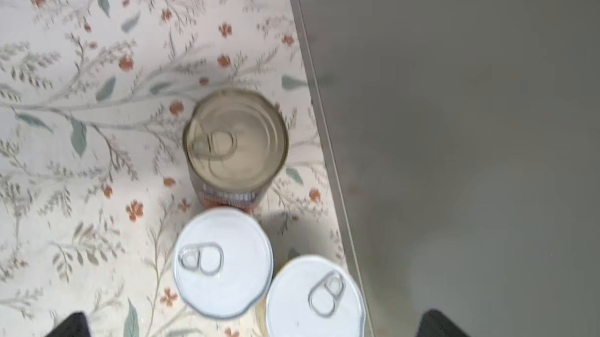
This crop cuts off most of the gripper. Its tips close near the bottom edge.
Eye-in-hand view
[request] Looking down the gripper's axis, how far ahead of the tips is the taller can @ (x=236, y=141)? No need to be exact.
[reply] roughly 6 in
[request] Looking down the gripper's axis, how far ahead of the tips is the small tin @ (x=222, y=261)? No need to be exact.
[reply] roughly 5 in
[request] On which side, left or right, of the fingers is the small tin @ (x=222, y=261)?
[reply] left
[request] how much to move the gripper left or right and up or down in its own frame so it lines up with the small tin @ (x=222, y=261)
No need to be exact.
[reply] 1 in to the left, then 4 in down
